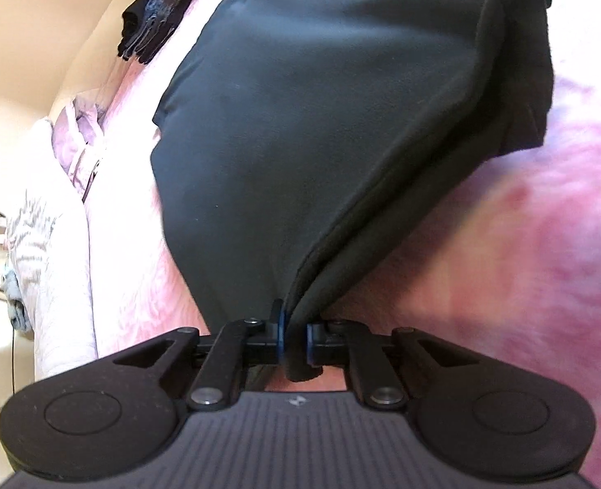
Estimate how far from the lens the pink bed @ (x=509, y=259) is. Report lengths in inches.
5.1 in
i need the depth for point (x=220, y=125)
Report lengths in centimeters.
29.8 cm
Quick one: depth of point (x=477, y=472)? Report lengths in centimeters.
3.6 cm
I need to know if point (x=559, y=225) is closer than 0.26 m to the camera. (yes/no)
yes
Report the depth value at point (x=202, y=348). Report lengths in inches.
3.7 in
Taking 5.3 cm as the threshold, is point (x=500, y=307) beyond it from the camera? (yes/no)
yes
